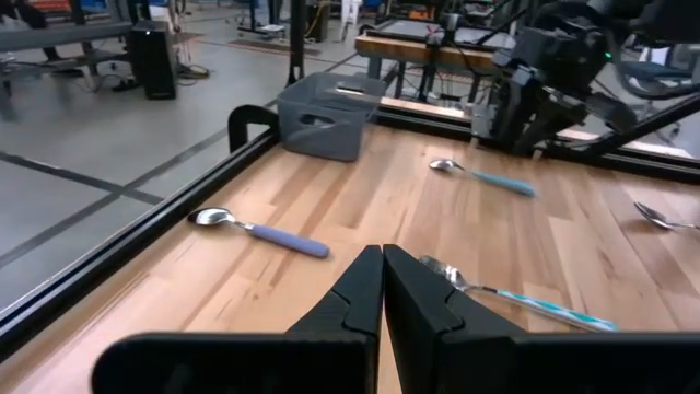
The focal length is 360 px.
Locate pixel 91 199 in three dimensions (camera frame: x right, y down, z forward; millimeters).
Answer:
(-1401, -3, 1883)

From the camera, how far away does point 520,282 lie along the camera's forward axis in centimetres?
35.2

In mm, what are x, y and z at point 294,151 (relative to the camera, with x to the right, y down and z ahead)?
(-90, -76, 555)

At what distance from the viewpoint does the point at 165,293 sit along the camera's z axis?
30.5 centimetres

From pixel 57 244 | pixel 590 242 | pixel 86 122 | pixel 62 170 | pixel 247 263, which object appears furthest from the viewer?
pixel 86 122

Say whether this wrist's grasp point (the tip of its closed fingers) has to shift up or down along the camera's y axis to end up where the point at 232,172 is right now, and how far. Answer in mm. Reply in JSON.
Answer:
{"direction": "up", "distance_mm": 57}

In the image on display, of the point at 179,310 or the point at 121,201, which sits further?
the point at 121,201

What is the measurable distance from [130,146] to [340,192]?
2.511m

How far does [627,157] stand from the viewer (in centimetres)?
60.6

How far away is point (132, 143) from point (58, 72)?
6.731 ft

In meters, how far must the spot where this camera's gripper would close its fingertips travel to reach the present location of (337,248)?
0.266

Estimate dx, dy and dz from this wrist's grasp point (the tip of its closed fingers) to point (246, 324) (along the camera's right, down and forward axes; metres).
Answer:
(-0.096, 0.081, 0.176)

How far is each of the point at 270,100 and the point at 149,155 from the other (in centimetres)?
142.4

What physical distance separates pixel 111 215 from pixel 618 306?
81.80 inches

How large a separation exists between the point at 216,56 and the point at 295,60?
1810mm

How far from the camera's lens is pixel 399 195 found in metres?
0.474

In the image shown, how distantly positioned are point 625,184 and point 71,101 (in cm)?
387.3

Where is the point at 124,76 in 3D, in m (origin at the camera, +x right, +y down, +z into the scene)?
(-2.302, -1.253, 3.539)

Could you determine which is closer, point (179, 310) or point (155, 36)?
point (179, 310)

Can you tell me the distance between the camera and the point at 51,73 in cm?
355.0

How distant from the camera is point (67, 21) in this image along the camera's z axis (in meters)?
3.314

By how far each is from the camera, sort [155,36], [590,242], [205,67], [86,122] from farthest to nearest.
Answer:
1. [205,67]
2. [155,36]
3. [86,122]
4. [590,242]

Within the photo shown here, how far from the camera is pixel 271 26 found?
19.256 feet

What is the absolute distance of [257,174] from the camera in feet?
1.611

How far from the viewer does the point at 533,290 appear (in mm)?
344

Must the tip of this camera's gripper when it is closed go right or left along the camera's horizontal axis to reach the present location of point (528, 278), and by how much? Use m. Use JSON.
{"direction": "right", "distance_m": 0.170}

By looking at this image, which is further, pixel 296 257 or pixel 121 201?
pixel 121 201
